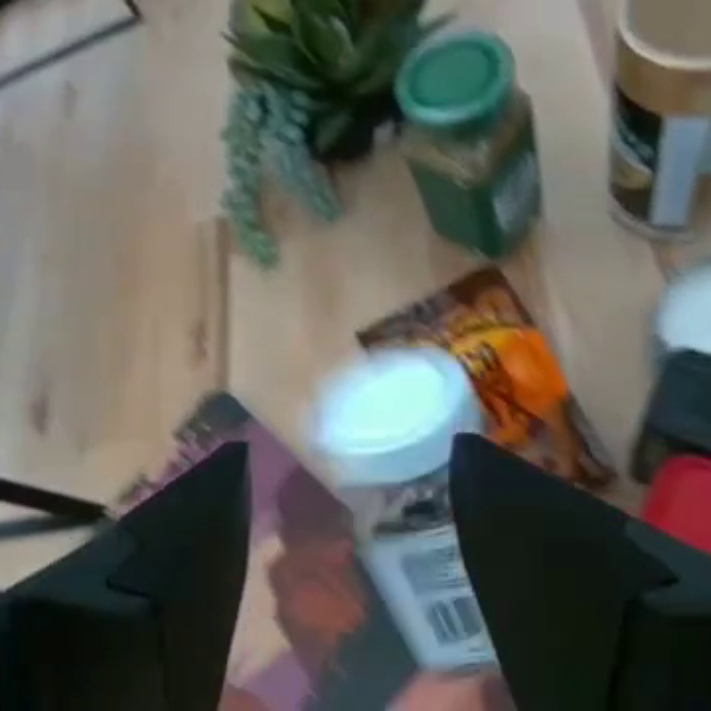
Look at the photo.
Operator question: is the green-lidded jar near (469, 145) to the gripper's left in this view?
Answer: no
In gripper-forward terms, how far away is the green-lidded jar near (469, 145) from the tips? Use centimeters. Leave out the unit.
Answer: 16.8
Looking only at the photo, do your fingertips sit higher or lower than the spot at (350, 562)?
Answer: higher
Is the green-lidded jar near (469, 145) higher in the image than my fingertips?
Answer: yes
